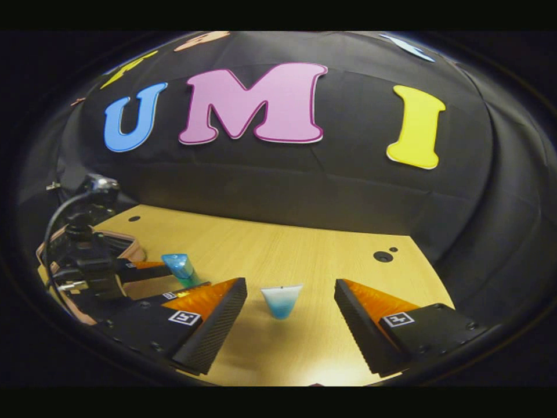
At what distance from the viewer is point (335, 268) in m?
0.339

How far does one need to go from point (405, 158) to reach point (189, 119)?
0.614 metres

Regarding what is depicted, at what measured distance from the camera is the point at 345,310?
0.332 feet

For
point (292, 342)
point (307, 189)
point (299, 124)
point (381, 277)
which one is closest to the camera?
point (292, 342)

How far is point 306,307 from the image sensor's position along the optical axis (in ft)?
0.779

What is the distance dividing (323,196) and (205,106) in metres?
0.451

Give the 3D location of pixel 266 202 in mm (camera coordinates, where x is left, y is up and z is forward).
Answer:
(36, 20, 512)

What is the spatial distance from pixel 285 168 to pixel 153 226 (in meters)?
0.479

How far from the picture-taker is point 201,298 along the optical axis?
3.87 inches

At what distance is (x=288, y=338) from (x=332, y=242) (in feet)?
1.031

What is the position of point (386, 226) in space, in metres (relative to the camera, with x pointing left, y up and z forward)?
(-0.343, -0.055, 0.478)

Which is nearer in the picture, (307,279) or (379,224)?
(307,279)

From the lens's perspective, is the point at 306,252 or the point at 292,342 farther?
the point at 306,252

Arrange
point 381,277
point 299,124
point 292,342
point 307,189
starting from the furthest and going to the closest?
1. point 307,189
2. point 299,124
3. point 381,277
4. point 292,342

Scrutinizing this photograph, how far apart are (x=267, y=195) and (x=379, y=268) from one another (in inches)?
14.47

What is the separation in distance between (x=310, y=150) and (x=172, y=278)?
0.450m

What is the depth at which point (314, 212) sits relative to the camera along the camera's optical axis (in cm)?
50.0

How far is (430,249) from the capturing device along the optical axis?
18.72 inches

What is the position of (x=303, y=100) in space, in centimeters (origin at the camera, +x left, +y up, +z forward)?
(-5.2, 29.6, 33.2)

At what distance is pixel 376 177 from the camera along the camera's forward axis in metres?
0.404

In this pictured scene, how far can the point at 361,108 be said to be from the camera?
314 millimetres

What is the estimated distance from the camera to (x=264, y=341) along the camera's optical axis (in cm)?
17.4
